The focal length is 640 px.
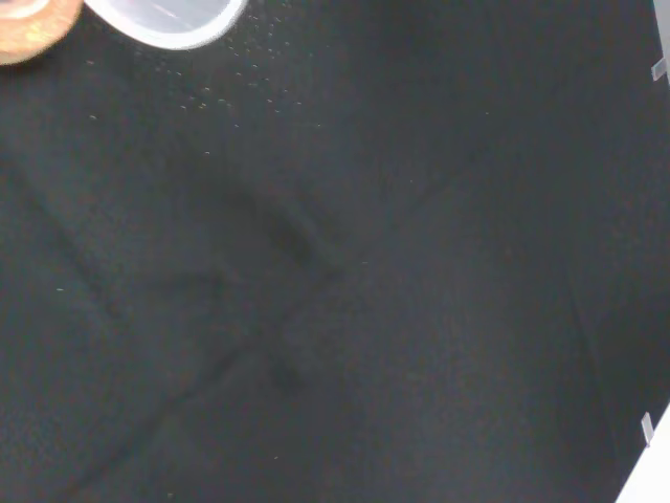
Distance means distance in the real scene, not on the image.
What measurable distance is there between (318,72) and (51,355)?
0.24 meters

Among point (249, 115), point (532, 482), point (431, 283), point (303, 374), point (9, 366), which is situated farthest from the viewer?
point (532, 482)

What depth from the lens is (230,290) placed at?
1.302 feet

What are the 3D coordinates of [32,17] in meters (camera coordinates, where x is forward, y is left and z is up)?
(0.286, 0.135, 0.104)

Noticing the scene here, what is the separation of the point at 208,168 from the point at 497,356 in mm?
337

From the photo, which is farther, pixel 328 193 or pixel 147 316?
pixel 328 193

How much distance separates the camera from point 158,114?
359mm

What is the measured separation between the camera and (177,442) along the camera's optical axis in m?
0.38

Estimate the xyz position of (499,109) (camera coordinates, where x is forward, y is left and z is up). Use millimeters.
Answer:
(565, -142, 126)

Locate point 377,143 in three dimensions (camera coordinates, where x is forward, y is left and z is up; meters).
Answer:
(0.471, -0.029, 0.081)

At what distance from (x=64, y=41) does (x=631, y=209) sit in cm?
63.3

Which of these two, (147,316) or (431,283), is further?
(431,283)

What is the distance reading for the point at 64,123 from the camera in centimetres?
32.7

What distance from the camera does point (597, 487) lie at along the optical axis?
728 millimetres

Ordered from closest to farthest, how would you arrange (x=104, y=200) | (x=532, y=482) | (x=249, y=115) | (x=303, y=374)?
(x=104, y=200) < (x=249, y=115) < (x=303, y=374) < (x=532, y=482)

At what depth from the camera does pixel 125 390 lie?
0.36 metres

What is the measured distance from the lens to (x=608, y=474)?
0.74 meters

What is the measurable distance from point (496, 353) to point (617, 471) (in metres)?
0.30

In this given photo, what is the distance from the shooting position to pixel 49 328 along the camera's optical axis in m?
0.33

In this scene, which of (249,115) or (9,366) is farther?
(249,115)

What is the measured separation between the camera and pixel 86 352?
341 mm

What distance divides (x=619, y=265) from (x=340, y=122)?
0.44m

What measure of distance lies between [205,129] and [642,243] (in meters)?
0.58
